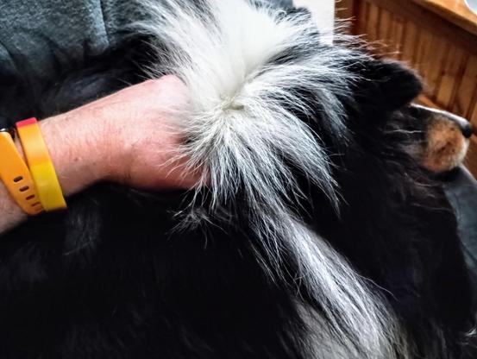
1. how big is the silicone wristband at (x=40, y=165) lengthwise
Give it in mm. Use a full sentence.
In real life, the silicone wristband at (x=40, y=165) is about 70 mm long.
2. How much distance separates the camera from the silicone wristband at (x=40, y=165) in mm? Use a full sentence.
Seen from the camera, the silicone wristband at (x=40, y=165) lies at a depth of 584 mm.
